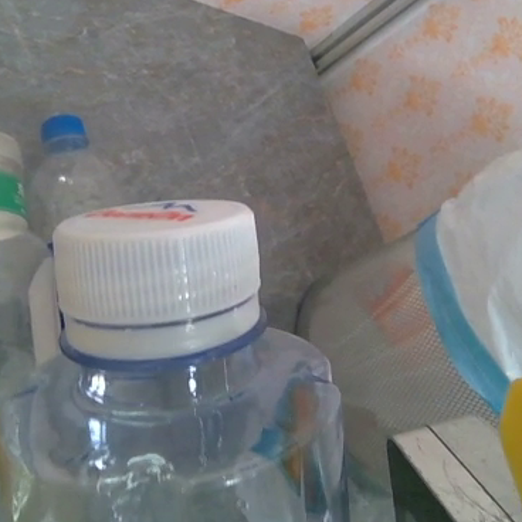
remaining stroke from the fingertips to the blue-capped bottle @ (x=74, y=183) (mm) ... 254
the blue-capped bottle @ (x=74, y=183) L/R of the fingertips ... left
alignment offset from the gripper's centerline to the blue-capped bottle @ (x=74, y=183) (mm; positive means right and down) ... [-108, 77]
